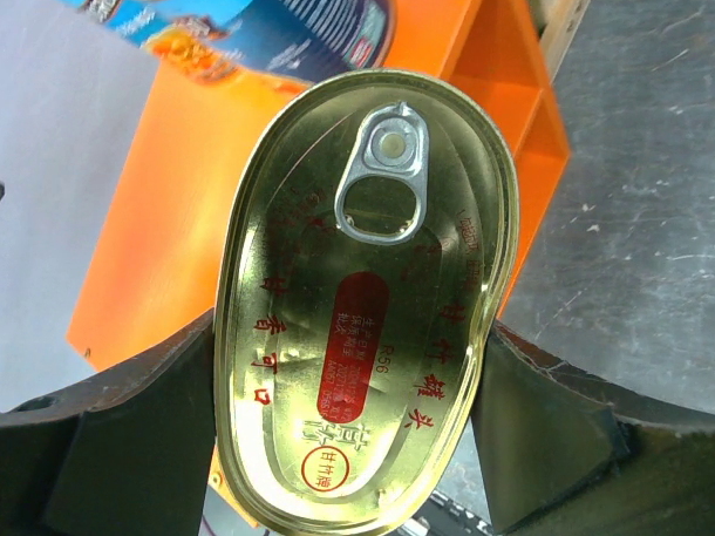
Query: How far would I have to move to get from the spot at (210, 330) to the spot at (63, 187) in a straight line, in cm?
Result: 71.8 centimeters
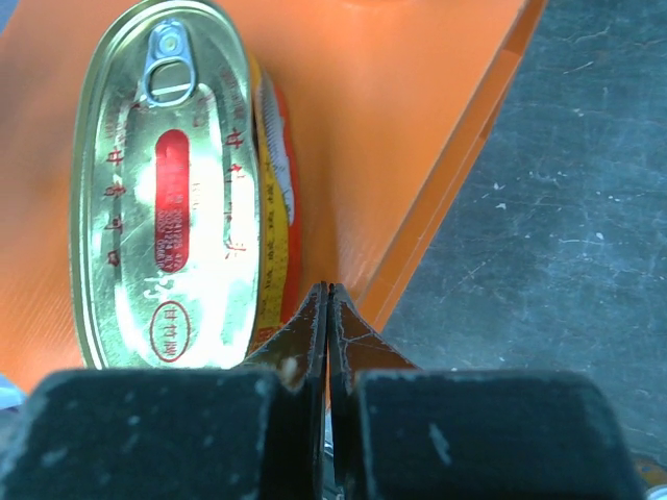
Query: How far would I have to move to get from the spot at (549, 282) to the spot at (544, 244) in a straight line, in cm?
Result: 4.5 centimeters
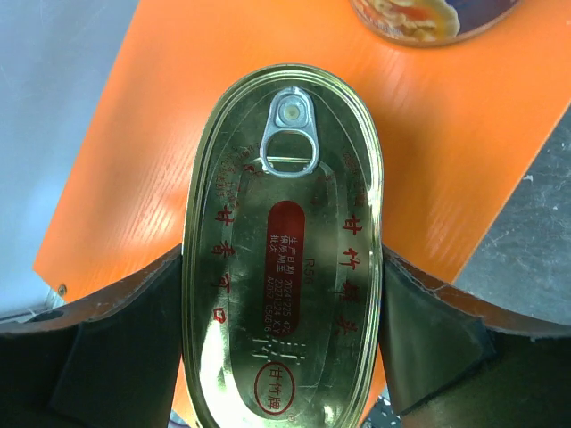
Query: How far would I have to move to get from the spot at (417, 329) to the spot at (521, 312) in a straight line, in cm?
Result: 43.4 centimeters
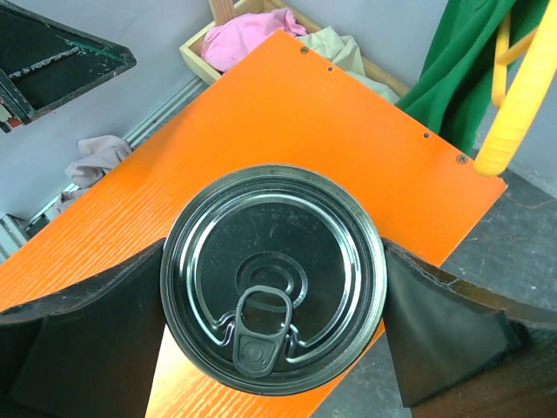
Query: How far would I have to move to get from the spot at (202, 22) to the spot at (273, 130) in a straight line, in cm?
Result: 58.8 centimeters
